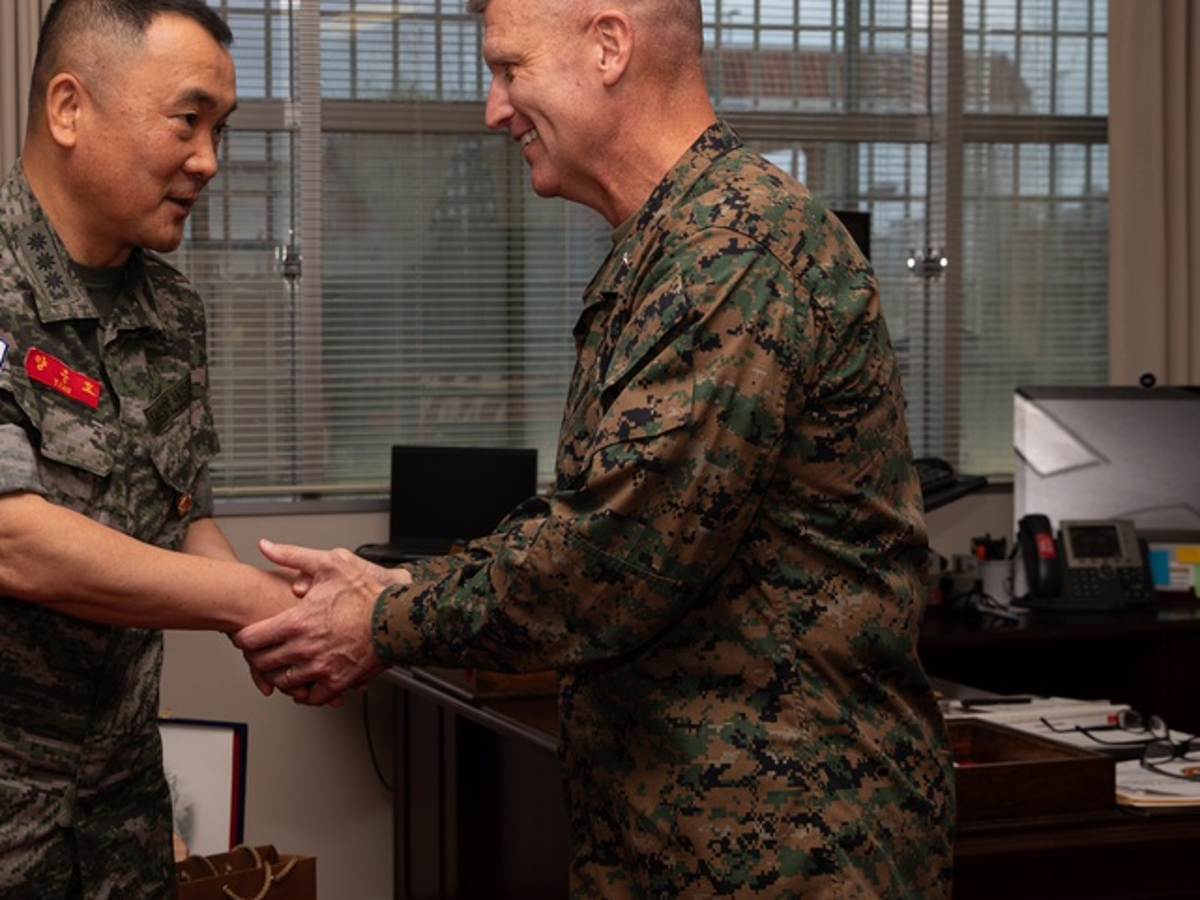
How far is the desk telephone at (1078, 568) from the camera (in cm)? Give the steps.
Edges: (1019, 561), (1147, 562)
True span parallel to the image plane ≈ 29.5 cm
Span in pixels = √((1147 - 1019)² + (562 - 561)²) = 128 px
Focal length ≈ 1850 px
Depth = focal length · true span / span in pixels = 1850 · 29.5 / 128 = 426.4 cm
